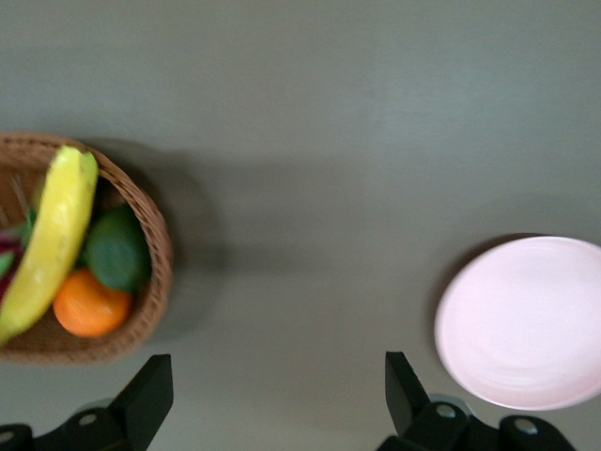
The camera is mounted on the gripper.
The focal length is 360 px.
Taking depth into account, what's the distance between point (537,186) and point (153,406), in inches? The distance is about 15.3 in.
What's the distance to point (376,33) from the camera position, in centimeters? About 34.7 cm from the camera.
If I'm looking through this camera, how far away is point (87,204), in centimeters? Close to 33.7 cm.
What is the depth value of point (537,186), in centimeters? Point (537,186) sits about 36.3 cm away.
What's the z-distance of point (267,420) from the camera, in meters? Maybe 0.462 m.
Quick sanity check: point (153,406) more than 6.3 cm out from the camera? Yes
